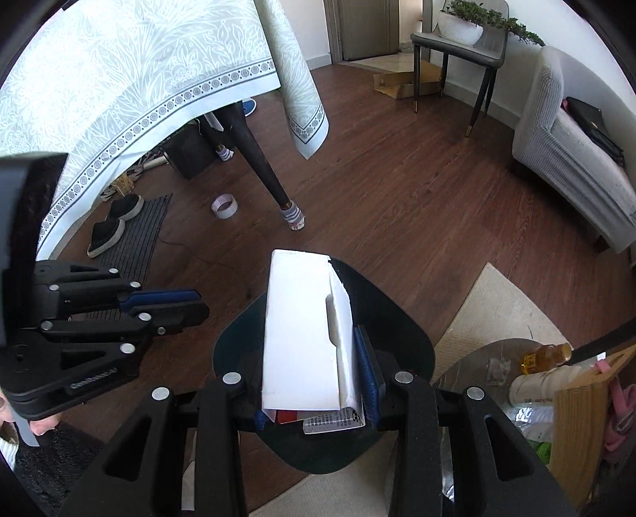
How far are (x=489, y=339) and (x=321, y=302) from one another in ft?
1.95

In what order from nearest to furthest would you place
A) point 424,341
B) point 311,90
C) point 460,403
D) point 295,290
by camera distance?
point 460,403 → point 295,290 → point 424,341 → point 311,90

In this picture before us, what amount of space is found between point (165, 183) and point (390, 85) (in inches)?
53.84

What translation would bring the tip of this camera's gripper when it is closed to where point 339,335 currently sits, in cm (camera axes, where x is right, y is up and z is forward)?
(0.7, 1.1, -3.9)

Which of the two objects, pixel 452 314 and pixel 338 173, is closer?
pixel 452 314

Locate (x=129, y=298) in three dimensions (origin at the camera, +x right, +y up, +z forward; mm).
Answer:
(-118, -19, 120)

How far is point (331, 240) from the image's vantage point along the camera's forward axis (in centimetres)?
66.9

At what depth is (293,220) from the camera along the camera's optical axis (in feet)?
2.19

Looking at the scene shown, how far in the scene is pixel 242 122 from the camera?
1.322 feet

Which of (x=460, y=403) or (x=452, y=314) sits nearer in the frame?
(x=460, y=403)

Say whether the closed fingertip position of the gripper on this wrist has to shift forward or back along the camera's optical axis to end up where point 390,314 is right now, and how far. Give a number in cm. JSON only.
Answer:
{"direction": "forward", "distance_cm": 16.5}

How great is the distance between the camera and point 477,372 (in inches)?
13.54

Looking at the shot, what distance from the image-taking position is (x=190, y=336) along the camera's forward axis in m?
0.58

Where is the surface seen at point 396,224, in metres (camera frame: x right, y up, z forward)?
(0.228, 0.127, 0.670)

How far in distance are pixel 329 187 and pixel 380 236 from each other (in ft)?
0.81

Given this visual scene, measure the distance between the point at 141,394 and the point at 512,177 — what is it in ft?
5.06

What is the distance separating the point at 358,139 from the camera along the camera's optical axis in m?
0.88

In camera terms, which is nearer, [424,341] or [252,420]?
[252,420]

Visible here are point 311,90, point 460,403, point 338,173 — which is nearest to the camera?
point 460,403

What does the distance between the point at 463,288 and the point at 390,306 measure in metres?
0.40

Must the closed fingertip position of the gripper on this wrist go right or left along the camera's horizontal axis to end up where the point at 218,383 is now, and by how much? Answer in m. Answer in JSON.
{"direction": "left", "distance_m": 0.035}

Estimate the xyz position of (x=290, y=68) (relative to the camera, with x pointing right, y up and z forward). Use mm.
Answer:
(-39, 291, 265)

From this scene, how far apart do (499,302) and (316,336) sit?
2.146ft

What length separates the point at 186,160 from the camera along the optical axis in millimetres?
823

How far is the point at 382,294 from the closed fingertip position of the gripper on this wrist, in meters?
0.18

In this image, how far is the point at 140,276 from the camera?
70.1 cm

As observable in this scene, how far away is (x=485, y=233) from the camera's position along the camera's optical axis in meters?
0.62
